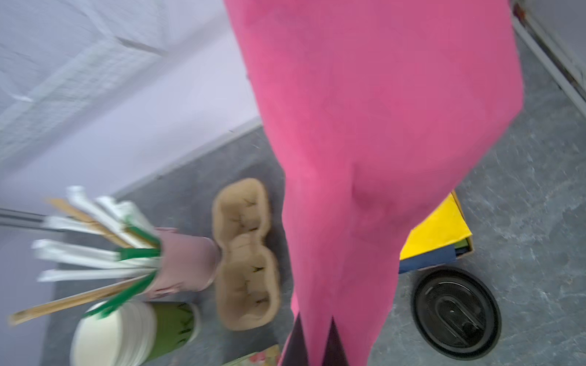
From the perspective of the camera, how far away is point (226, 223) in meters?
0.434

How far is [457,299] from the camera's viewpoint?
10.13 inches

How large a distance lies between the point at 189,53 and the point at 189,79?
1.91 inches

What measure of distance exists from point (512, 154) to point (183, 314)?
54.0cm

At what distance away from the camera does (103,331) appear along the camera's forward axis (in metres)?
0.376

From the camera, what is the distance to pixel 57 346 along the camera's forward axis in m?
0.614

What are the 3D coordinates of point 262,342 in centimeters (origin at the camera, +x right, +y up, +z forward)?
(-4.6, -23.0, 38.9)

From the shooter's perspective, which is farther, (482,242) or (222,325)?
(222,325)

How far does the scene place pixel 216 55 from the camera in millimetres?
416

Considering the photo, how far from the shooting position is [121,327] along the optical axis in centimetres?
33.3

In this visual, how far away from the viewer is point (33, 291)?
71.1 centimetres

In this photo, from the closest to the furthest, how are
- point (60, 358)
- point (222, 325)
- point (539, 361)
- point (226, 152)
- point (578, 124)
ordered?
point (539, 361) < point (578, 124) < point (222, 325) < point (226, 152) < point (60, 358)

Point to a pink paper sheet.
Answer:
(376,121)

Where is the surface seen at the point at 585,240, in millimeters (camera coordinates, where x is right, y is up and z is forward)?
(331, -61, 252)

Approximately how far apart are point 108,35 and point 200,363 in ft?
1.477

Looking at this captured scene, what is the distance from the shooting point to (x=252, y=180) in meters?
0.420

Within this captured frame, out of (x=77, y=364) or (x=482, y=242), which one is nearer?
(x=482, y=242)

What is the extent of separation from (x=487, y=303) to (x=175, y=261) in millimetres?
409
